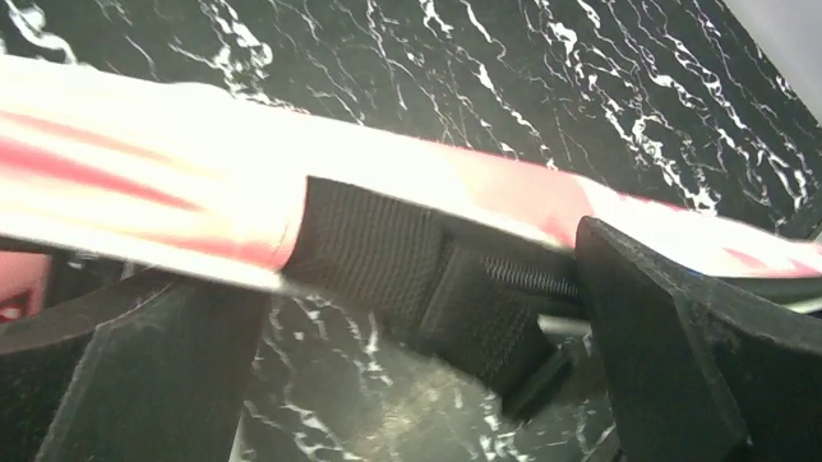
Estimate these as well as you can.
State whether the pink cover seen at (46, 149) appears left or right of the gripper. For the pink cover seen at (46, 149), it's left.
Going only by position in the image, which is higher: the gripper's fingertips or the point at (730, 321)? In the image, the gripper's fingertips appear higher than the point at (730, 321).
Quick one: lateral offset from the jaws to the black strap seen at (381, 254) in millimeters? It comes to 9 millimeters to the left.
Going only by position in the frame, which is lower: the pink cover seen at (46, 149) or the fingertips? The fingertips are lower in the frame.
